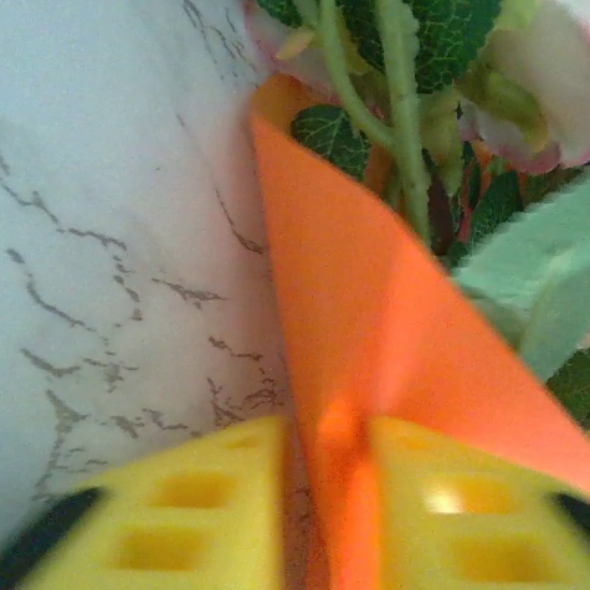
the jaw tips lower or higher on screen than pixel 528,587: higher
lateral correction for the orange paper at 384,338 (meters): 0.009 right
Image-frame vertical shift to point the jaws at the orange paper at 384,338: up
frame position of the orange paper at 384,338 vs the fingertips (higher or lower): higher
